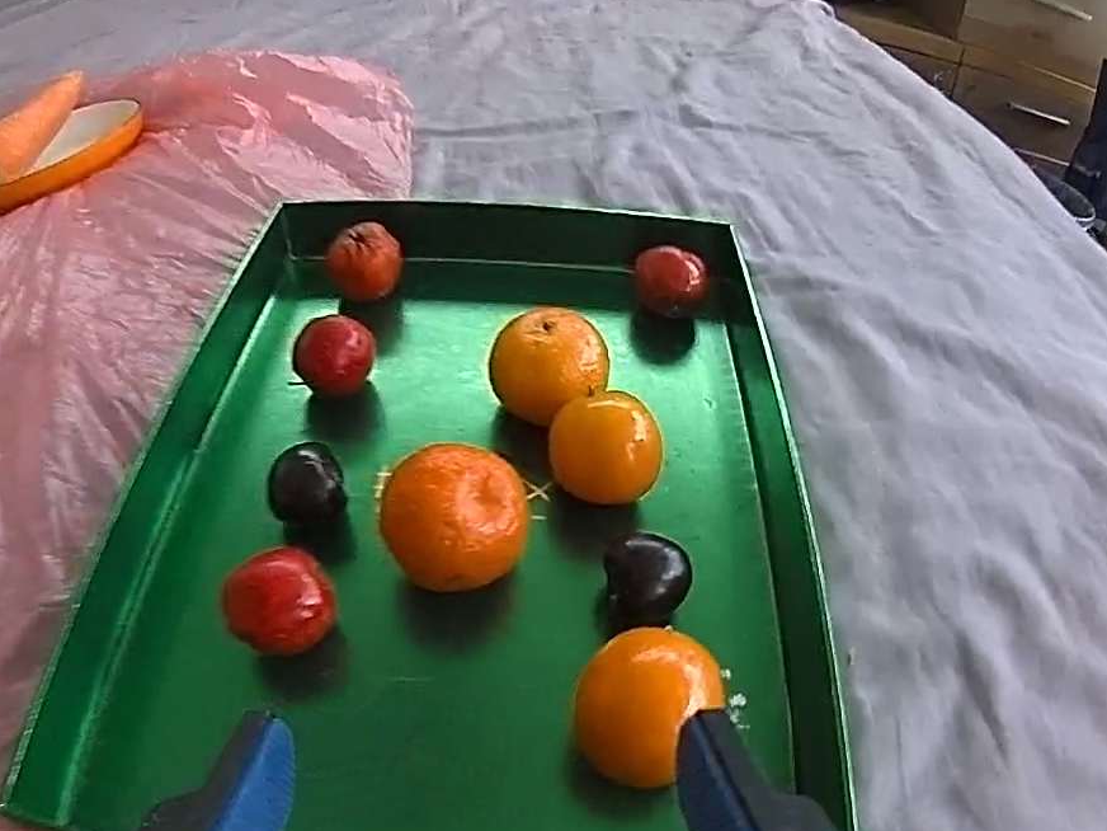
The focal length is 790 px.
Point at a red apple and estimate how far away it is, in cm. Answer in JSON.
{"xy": [333, 353], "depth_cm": 28.6}
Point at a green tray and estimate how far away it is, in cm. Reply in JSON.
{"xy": [446, 789], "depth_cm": 20.5}
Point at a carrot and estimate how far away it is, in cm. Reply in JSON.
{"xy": [9, 146], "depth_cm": 45.5}
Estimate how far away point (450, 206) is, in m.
0.344
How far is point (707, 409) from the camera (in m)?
0.297
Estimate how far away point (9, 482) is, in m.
0.266
